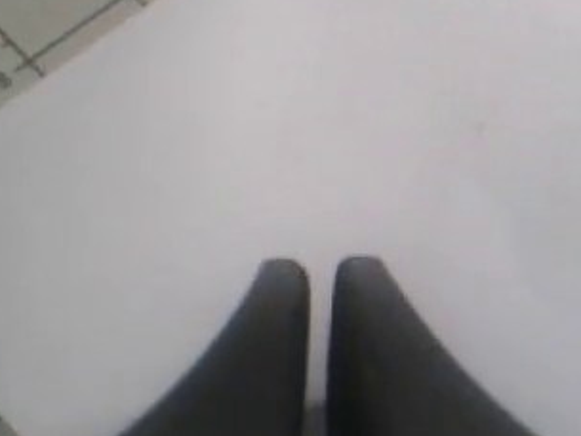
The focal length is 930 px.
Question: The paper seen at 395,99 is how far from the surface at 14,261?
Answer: About 64 millimetres

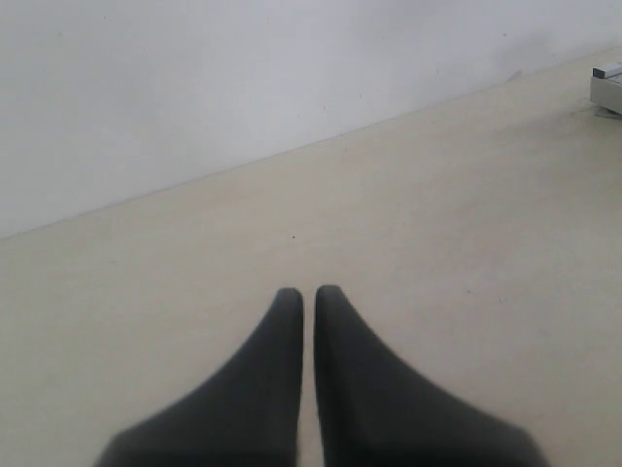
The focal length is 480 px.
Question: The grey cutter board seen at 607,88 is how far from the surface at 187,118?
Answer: About 500 millimetres

